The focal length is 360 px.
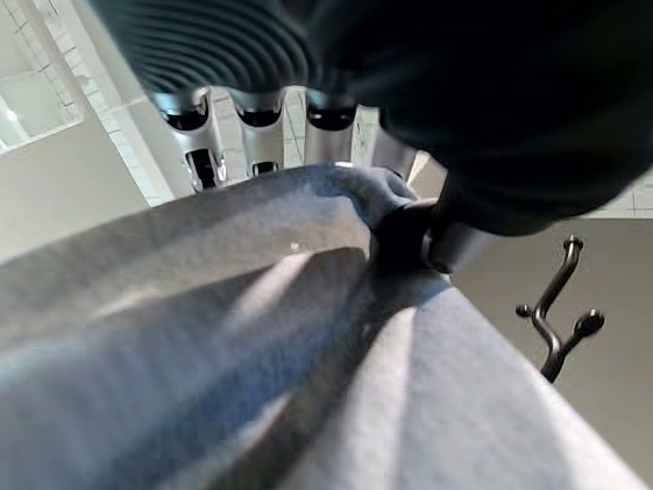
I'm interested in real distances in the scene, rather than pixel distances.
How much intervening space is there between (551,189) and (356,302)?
4.5 centimetres

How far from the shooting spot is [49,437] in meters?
0.05

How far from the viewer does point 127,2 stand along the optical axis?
65 millimetres

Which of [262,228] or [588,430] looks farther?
[262,228]

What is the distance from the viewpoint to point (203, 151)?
5.18 inches

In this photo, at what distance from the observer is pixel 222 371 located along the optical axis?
2.54 inches

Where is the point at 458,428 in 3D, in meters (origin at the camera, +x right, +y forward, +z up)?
(0.022, 0.059, -0.031)

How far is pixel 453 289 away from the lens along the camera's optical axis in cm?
9.8

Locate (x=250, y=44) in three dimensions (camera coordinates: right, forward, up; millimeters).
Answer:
(-14, 72, 38)

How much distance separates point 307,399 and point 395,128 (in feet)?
0.17

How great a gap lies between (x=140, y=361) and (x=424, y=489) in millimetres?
50

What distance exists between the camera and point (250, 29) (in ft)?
0.22

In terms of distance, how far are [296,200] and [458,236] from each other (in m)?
0.04

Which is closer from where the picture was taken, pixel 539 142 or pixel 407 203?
pixel 539 142

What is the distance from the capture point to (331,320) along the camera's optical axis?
8.0cm

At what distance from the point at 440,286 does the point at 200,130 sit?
8.9 centimetres

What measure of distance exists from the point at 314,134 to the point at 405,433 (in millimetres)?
97

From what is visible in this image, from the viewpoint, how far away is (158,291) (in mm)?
74

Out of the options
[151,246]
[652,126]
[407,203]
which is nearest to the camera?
[652,126]

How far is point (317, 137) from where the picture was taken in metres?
0.13

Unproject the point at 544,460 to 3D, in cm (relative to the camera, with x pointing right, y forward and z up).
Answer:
(3.4, 5.6, -3.4)

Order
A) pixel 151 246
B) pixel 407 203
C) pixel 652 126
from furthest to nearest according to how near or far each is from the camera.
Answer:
1. pixel 407 203
2. pixel 151 246
3. pixel 652 126

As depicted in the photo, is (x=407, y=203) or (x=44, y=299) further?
(x=407, y=203)
